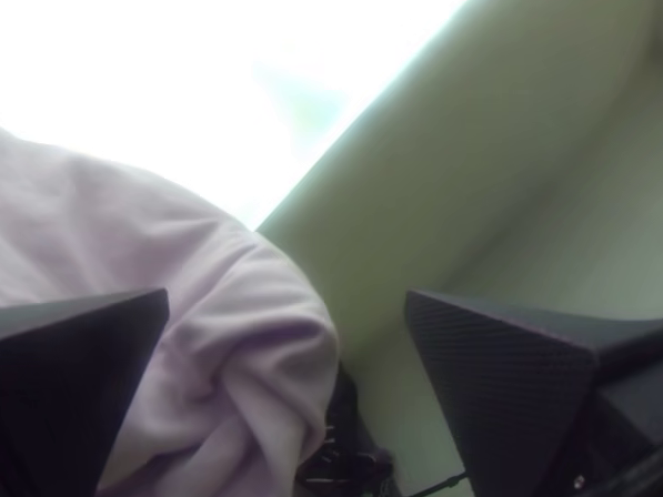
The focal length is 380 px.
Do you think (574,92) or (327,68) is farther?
(574,92)

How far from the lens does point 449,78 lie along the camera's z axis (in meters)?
0.592

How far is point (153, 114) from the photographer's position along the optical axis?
46.6 centimetres

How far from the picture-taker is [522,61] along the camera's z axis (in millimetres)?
628

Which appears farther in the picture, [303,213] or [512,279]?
[512,279]

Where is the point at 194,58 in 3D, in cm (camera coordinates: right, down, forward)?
(-17.7, -24.9, 43.4)

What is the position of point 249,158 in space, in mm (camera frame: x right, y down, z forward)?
(-129, -143, 582)

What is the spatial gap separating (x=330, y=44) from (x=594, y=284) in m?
0.982

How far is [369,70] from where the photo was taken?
537 millimetres

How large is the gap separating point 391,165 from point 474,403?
64.7 cm

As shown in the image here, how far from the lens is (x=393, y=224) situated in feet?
2.698

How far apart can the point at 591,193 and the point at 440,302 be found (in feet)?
4.038

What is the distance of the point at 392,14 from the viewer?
1.559ft

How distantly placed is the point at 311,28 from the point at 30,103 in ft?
1.311

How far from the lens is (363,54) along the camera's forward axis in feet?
1.685

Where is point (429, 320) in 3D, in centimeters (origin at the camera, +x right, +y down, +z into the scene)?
(2.6, 1.9, 9.7)

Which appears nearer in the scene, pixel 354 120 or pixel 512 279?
pixel 354 120

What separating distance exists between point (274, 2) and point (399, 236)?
0.576m

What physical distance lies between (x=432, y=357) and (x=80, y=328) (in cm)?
8.3

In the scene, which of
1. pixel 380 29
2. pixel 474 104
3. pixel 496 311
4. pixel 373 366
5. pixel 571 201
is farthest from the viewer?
pixel 373 366

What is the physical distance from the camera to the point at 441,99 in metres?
0.619

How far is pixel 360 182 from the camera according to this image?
2.273 feet

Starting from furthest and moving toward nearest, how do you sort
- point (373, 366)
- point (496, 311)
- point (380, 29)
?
point (373, 366), point (380, 29), point (496, 311)
